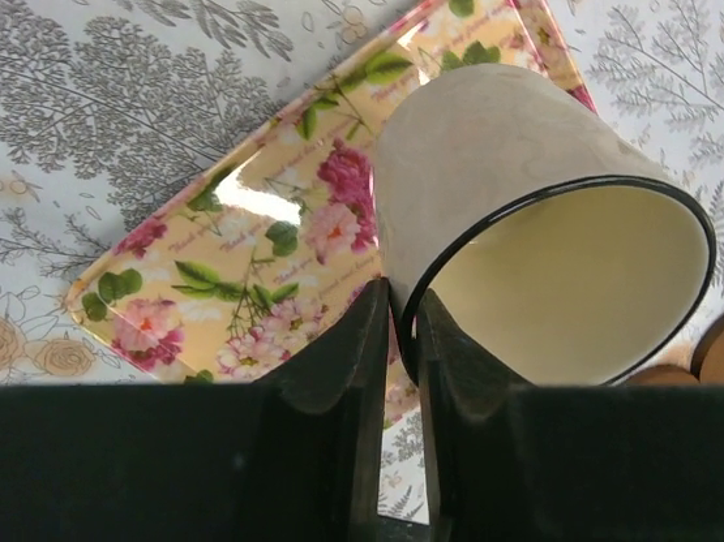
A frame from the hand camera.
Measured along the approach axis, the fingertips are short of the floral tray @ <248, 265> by 89 millimeters.
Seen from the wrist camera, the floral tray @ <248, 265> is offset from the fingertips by 89 millimeters left.
